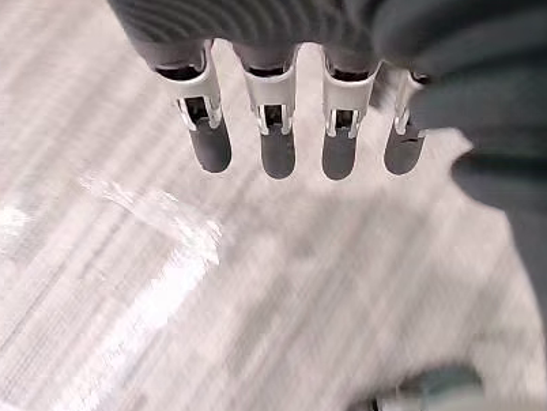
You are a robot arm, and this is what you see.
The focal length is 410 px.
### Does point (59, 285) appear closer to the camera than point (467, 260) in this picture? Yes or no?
no

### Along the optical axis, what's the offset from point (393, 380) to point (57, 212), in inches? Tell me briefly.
About 6.4 inches.

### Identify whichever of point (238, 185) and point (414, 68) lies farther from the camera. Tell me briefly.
Probably point (238, 185).

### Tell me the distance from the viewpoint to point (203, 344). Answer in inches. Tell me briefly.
Around 22.8 inches.

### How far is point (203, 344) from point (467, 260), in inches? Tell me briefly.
Looks like 15.4 inches.

